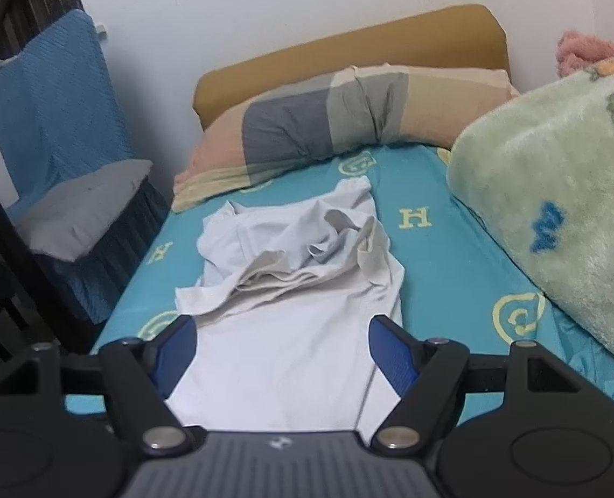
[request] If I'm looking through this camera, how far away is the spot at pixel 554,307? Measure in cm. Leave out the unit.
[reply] 34.1
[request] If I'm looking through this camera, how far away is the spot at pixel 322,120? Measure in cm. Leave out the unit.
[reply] 68.7
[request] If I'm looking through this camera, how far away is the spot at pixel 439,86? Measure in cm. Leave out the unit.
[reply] 64.7
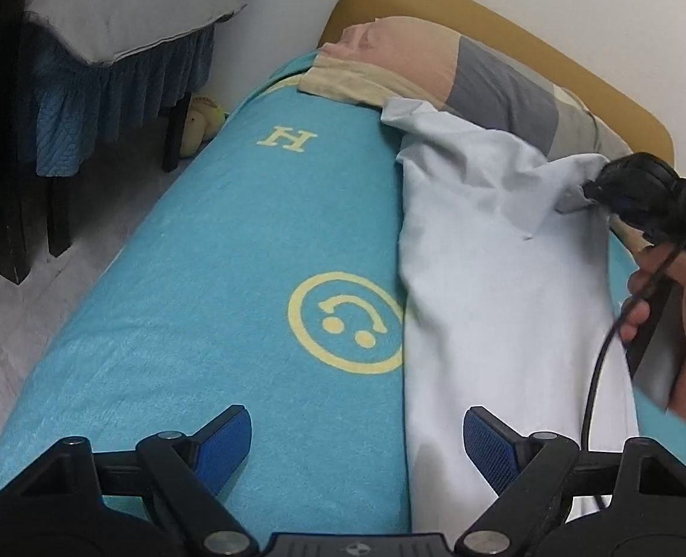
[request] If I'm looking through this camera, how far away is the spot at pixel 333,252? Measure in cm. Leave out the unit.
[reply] 28.7
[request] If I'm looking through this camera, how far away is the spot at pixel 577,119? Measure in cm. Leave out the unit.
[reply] 54.6
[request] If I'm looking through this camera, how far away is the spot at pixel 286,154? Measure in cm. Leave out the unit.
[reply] 35.9
